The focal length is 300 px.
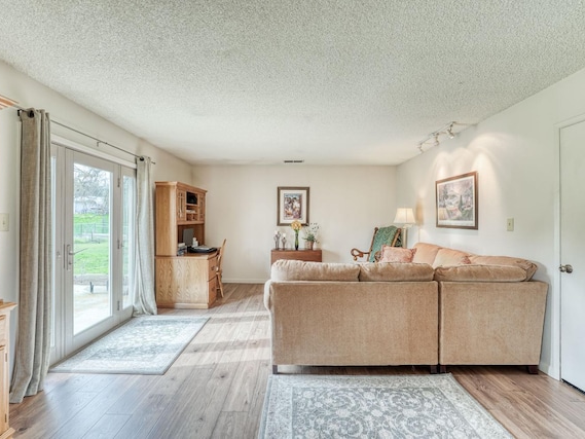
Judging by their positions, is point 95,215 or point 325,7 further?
point 95,215

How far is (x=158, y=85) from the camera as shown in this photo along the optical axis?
250cm

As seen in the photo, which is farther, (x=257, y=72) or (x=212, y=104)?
(x=212, y=104)

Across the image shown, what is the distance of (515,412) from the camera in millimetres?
2056

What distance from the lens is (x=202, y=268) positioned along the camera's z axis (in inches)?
175

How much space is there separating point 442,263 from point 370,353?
5.69 feet

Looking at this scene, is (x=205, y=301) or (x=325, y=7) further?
(x=205, y=301)

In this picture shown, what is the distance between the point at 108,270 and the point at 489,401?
153 inches

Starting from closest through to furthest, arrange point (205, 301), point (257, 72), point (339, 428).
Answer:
point (339, 428) < point (257, 72) < point (205, 301)

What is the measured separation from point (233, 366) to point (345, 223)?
13.4ft

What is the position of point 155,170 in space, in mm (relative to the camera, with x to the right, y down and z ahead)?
(-2088, -753, 4607)

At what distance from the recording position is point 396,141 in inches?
169

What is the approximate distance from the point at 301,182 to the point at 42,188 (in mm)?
4465

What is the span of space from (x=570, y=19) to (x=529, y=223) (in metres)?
1.67

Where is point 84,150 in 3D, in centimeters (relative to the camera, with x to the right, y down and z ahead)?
(-207, -69, 300)

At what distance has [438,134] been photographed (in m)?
3.91

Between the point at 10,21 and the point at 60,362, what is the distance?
267cm

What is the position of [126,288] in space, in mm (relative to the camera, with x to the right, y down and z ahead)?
(-2208, 918, 4020)

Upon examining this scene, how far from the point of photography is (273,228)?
6.22 m

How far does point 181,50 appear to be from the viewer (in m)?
1.98

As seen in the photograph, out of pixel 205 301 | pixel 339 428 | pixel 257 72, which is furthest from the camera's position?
pixel 205 301

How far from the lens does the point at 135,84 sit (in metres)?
2.49

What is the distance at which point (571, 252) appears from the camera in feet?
7.80
